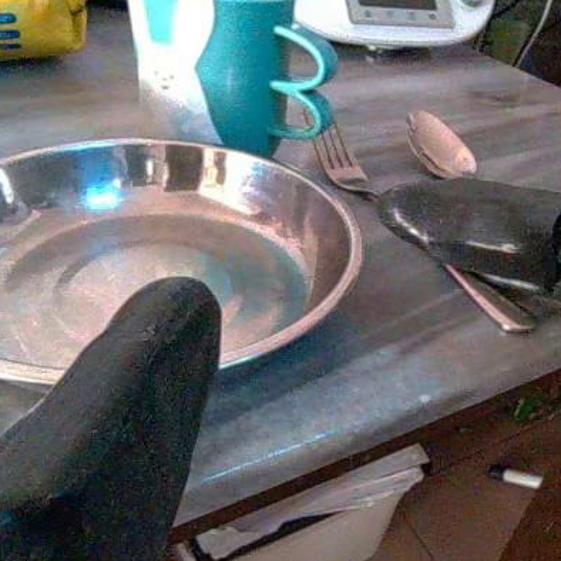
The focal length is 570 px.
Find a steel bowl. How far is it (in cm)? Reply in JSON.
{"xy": [26, 248], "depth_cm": 22.0}
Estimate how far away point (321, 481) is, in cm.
19.3
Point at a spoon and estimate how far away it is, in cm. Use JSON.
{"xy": [437, 147], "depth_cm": 35.6}
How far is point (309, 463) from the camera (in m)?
0.183
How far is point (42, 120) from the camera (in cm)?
33.5
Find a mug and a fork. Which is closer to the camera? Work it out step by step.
Mug: at (212, 51), depth ≈ 25.6 cm
Fork: at (336, 158), depth ≈ 34.6 cm
Comparison: 25.6 < 34.6
Answer: mug
